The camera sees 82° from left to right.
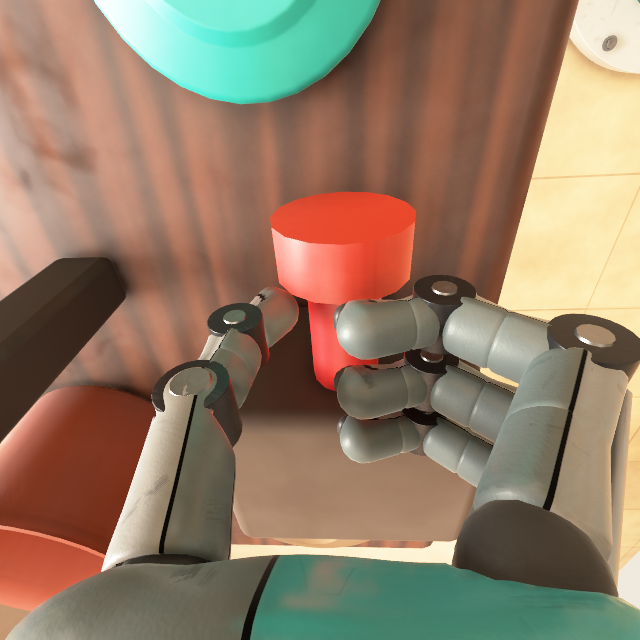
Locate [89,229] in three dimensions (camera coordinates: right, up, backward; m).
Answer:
(-0.118, 0.046, -0.188)

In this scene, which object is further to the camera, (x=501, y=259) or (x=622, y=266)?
(x=622, y=266)

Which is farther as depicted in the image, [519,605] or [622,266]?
[622,266]

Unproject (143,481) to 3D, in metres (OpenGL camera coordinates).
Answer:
(-0.032, -0.029, -0.066)

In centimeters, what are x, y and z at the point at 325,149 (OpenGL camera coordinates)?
(0.2, 7.5, -16.1)

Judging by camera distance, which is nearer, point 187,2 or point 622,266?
point 187,2

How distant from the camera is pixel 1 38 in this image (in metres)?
0.143

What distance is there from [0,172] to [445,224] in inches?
8.36

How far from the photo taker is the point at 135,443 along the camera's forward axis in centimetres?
23.5

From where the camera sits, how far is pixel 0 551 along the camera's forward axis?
246 mm

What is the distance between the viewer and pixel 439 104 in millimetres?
149

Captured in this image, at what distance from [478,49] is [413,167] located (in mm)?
46

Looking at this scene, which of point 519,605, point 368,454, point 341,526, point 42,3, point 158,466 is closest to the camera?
point 519,605

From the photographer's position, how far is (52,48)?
14.4 cm

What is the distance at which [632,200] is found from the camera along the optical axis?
37.01 inches

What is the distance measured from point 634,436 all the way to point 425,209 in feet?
6.072

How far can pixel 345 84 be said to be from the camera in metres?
0.147

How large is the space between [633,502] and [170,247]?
2.396 meters

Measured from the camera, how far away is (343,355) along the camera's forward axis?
140mm

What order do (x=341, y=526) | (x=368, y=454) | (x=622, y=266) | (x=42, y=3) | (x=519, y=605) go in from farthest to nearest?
(x=622, y=266)
(x=341, y=526)
(x=42, y=3)
(x=368, y=454)
(x=519, y=605)

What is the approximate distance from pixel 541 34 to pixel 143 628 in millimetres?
193

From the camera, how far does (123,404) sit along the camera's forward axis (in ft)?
0.808

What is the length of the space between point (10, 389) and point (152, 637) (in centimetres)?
14.3
